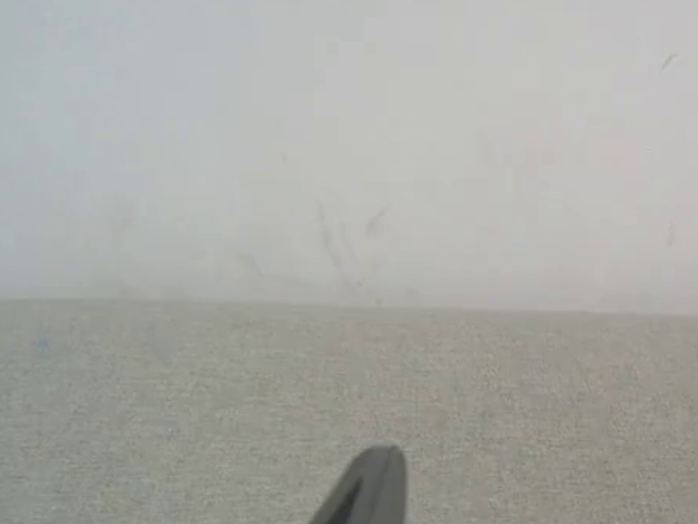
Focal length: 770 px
<question>Ranking pixel [434, 509] and pixel [252, 97] by distance from the camera, which comes out farther? Reply in plain English.</question>
<answer>The more distant is pixel [252, 97].</answer>
<question>Calculate the distance from pixel [56, 235] to pixel [429, 257]. Reply in plain English.</question>
<answer>Straight line: 27cm.</answer>
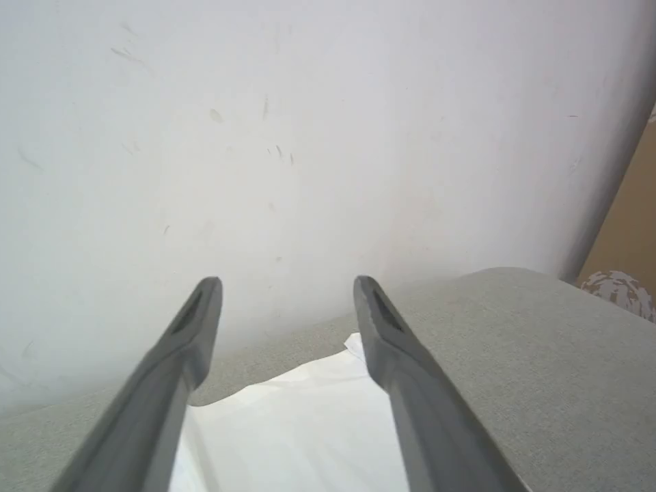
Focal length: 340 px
<question>Ranking pixel [254, 169] and pixel [613, 125] by distance from the camera, which comes out farther? Reply in plain English.</question>
<answer>The more distant is pixel [613, 125].</answer>
<question>Calculate the distance from pixel [254, 169] to pixel [311, 296]. Reply in plain English.</question>
<answer>Straight line: 25cm.</answer>
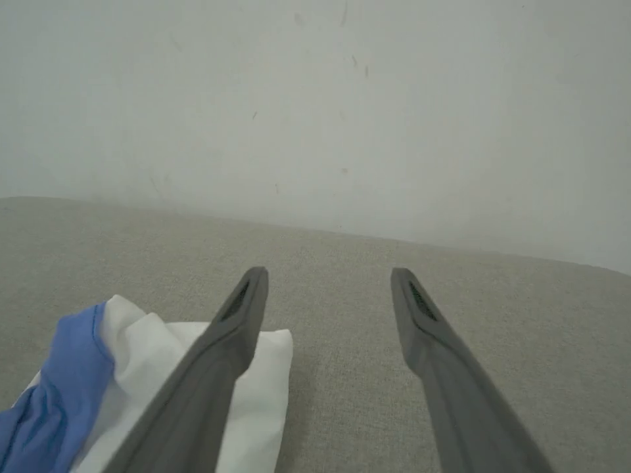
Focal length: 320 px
<question>Ranking pixel [511, 382] and pixel [70, 23] by distance from the camera, which comes out farther? Reply in plain English.</question>
<answer>The more distant is pixel [70, 23].</answer>
<question>Calculate the distance from pixel [76, 351] to pixel [511, 382]. Reply in plain English.</question>
<answer>Straight line: 30cm.</answer>
